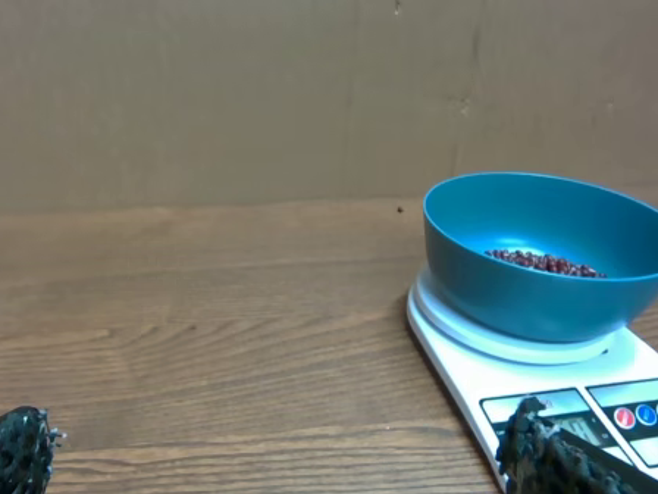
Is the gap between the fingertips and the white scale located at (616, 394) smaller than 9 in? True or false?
false
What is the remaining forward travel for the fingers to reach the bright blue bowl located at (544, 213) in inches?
12.4 in
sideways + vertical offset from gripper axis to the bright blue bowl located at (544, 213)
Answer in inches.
right: 8.8 in / down: 2.6 in
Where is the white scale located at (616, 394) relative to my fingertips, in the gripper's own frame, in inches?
right: 8.4 in / down: 5.3 in / forward: 6.5 in
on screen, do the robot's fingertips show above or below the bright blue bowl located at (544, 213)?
below
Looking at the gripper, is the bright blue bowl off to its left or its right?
right
